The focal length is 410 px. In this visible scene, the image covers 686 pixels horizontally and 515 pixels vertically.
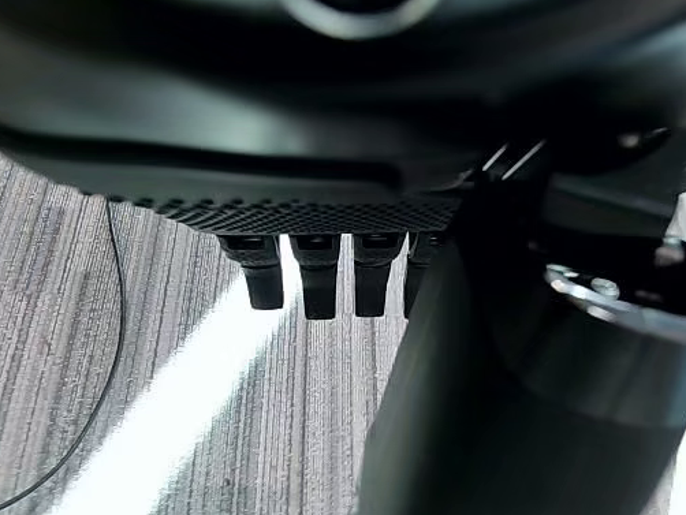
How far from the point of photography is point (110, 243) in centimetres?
59.1

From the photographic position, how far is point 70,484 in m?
0.48

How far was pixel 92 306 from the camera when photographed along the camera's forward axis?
1.830 ft

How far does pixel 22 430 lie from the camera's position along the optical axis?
48.8 centimetres

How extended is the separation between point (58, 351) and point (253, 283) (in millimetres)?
509

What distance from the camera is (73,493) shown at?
477mm

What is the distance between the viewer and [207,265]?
0.61 m

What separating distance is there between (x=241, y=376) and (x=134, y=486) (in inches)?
6.86

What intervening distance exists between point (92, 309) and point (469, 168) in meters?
0.61

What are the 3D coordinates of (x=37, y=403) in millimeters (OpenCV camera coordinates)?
(-368, 177, 502)

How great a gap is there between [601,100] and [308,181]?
4.1 cm

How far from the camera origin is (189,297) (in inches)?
23.25

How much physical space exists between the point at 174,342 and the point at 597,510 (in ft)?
1.89

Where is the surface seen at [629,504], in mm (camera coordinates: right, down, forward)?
(44, 38, 62)

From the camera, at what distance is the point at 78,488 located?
1.576 ft

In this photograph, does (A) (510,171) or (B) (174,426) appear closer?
(A) (510,171)

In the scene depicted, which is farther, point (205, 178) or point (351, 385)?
point (351, 385)

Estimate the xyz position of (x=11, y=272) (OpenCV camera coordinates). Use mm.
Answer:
(-430, 20, 549)

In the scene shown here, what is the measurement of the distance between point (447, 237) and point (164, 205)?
0.05m

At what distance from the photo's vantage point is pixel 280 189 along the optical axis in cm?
6.7

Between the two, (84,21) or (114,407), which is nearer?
(84,21)
